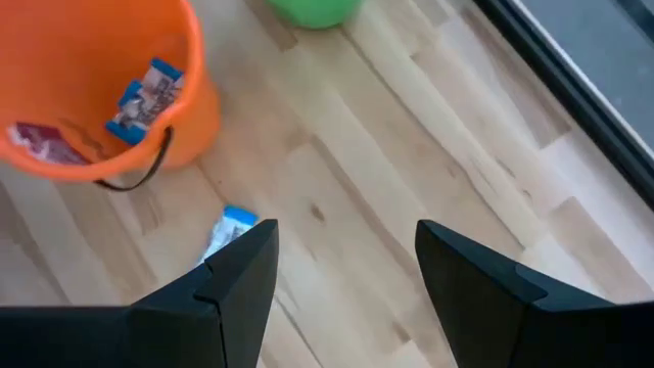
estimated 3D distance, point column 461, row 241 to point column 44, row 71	34.4 centimetres
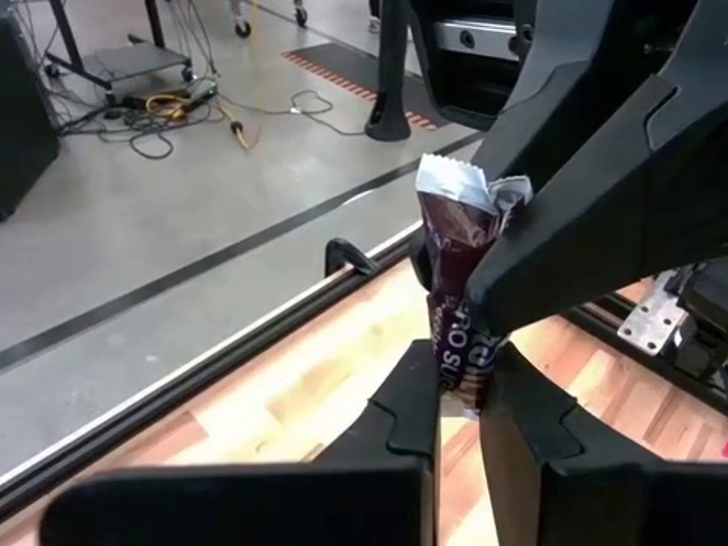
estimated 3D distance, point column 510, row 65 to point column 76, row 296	195.4 centimetres
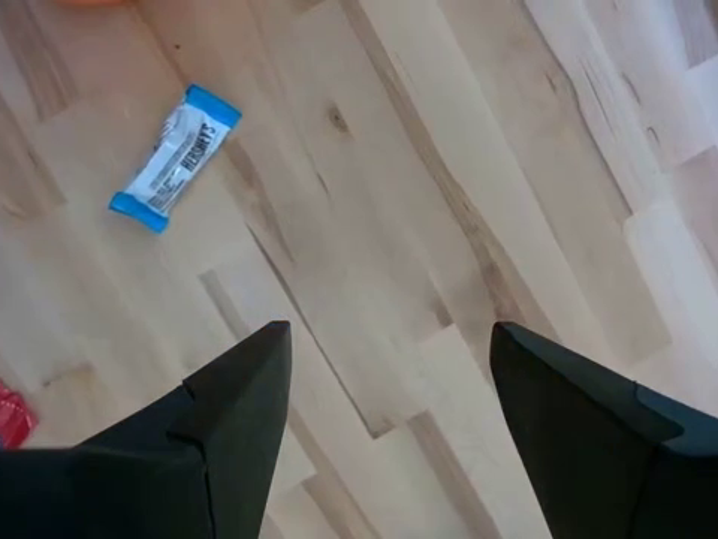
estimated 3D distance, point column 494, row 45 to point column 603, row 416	30.2 centimetres
